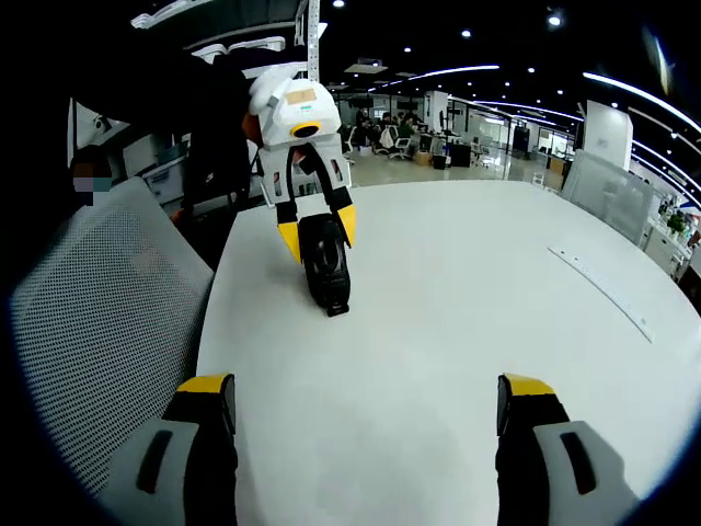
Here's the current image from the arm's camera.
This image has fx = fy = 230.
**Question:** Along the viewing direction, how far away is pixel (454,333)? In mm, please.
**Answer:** 213

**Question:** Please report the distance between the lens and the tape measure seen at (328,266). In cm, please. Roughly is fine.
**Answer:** 23

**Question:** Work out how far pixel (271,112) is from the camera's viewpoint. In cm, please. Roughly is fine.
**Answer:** 16

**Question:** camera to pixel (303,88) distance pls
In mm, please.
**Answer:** 153

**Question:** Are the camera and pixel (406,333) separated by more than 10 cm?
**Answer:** Yes

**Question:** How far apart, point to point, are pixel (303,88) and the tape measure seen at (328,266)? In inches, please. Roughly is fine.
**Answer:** 7

